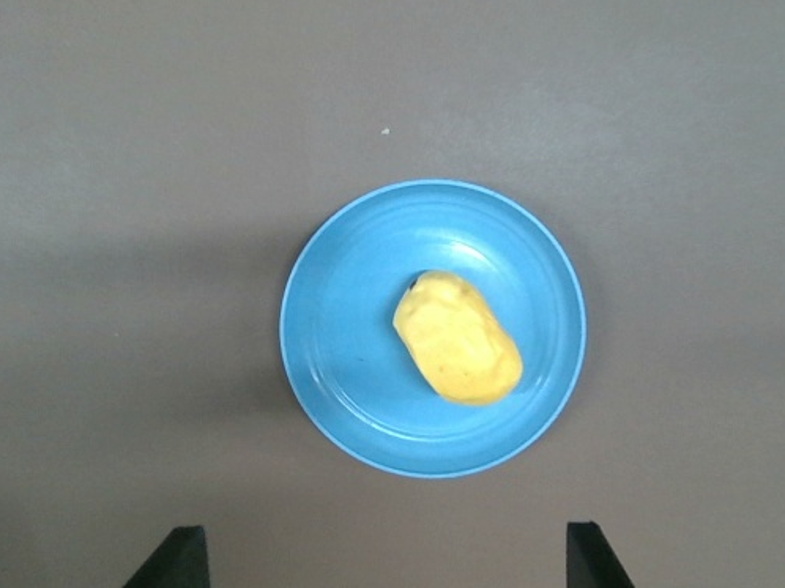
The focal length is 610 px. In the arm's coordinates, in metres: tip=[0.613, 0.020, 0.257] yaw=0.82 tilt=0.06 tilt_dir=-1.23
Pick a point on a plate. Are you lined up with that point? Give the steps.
Plate: pixel (358, 385)
Where the gripper would land: (416, 354)
Error right in the picture: about -0.041 m
Error up in the picture: about -0.033 m
Picture right, in the arm's axes = (cos(yaw), sin(yaw)) = (cos(0.82), sin(0.82)) = (0.682, 0.731)
Picture up, in the arm's axes = (-sin(yaw), cos(yaw)) = (-0.731, 0.682)
Move = error right * picture right + error up * picture up = -0.041 * (0.682, 0.731) + (-0.033) * (-0.731, 0.682) = (-0.004, -0.052) m
Goal = tip + move = (0.613, 0.020) + (-0.004, -0.052) = (0.609, -0.032) m
Distance to move = sqrt((-0.004)^2 + (-0.052)^2) = 0.052 m
Lined up (within 0.02 m)? 0.052 >= 0.02, so no
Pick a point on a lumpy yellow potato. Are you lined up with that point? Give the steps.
Lumpy yellow potato: pixel (461, 349)
Where the gripper would land: (416, 354)
Error right in the picture: about 0.026 m
Error up in the picture: about 0.004 m
Picture right, in the arm's axes = (cos(yaw), sin(yaw)) = (cos(0.82), sin(0.82)) = (0.682, 0.731)
Picture up, in the arm's axes = (-sin(yaw), cos(yaw)) = (-0.731, 0.682)
Move = error right * picture right + error up * picture up = 0.026 * (0.682, 0.731) + 0.004 * (-0.731, 0.682) = (0.015, 0.022) m
Goal = tip + move = (0.613, 0.020) + (0.015, 0.022) = (0.628, 0.042) m
Distance to move = sqrt(0.015^2 + 0.022^2) = 0.027 m
Lined up (within 0.02 m)? 0.027 >= 0.02, so no
